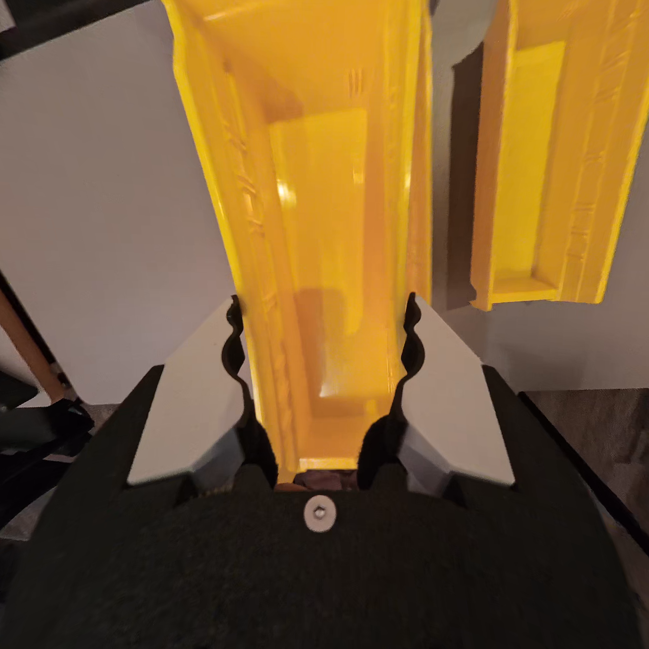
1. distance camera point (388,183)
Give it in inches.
6.8 inches.
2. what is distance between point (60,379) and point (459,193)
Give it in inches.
34.7 inches.
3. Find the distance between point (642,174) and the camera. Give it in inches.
12.2 inches.
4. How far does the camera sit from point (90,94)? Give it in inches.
14.5 inches.
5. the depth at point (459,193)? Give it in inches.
13.6 inches.
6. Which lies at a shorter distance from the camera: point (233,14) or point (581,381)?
Point (233,14).
